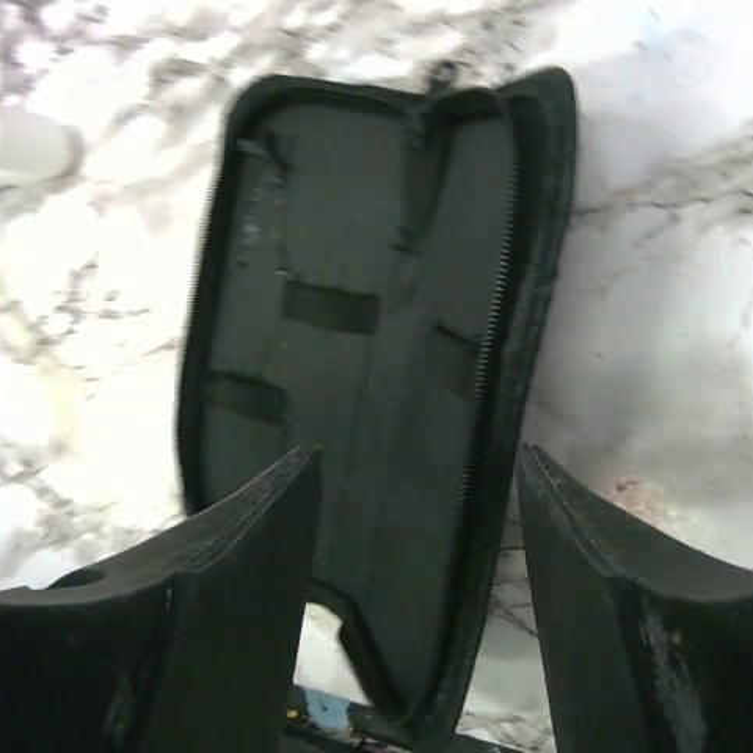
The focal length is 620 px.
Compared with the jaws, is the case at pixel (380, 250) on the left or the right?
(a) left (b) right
(a) left
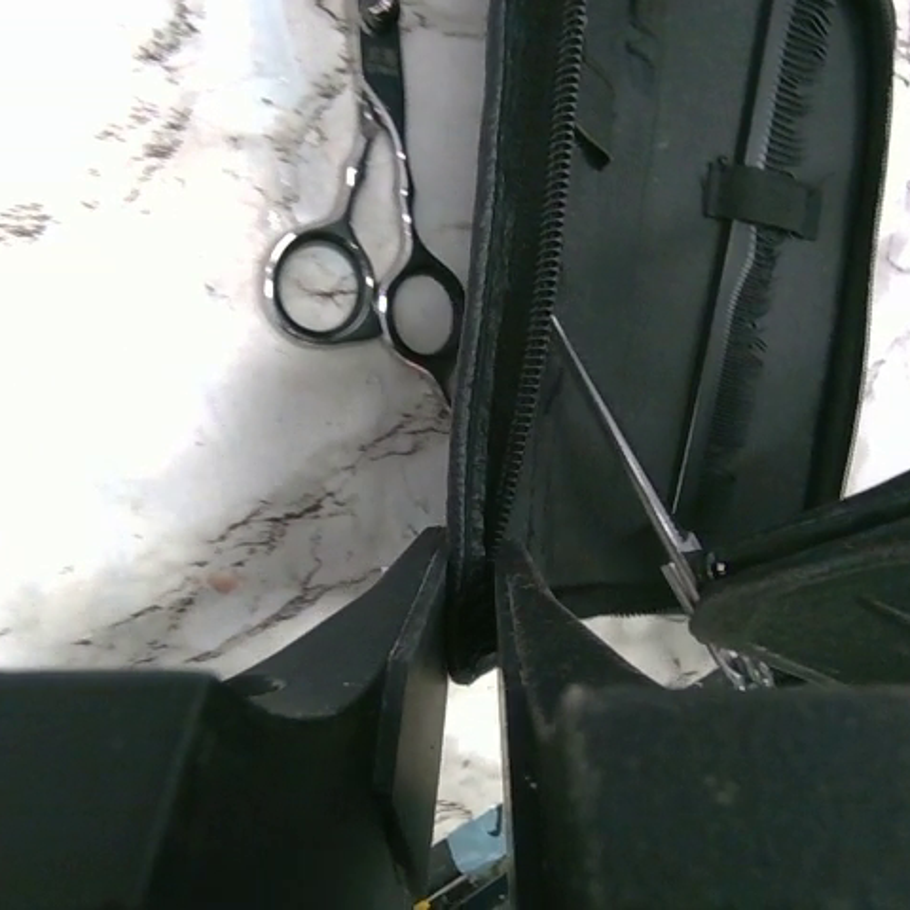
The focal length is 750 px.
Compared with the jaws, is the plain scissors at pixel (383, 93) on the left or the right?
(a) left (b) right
(a) left
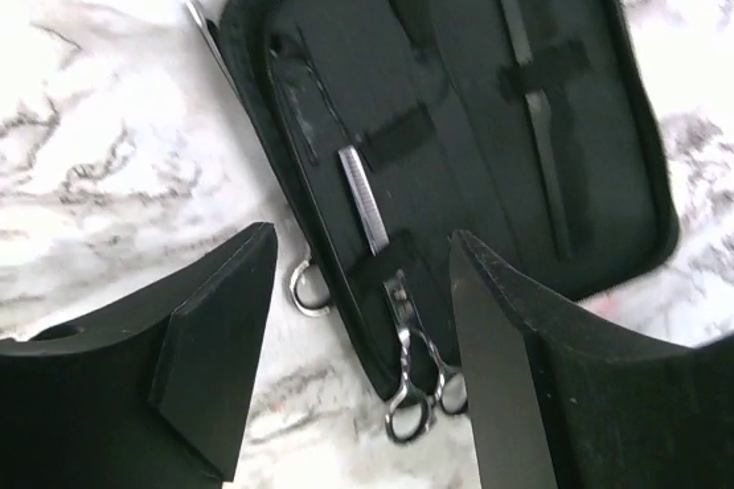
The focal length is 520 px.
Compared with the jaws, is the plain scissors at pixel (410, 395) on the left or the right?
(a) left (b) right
(b) right
